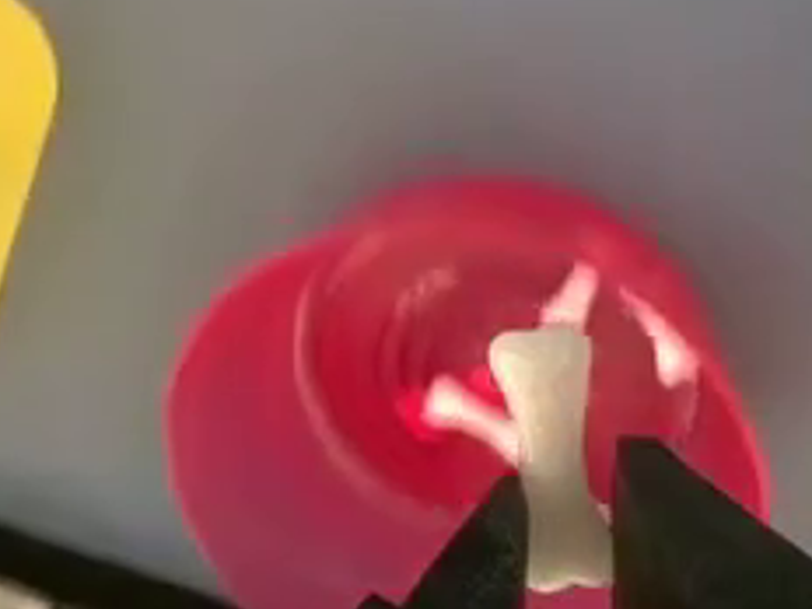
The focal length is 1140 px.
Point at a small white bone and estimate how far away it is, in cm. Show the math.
Position in the image: (540, 358)
Edge pixels: (537, 331), (565, 585)
Apparent size = √((565 − 537)² + (585 − 331)²) = 256 px
Actual size ≈ 2.4 cm
Distance from the camera = focal length × actual size ÷ apparent size = 1140 × 2.4 ÷ 256 = 10.7 cm
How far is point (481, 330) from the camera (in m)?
0.249
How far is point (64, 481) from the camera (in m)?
0.311
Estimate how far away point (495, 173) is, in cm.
23.3
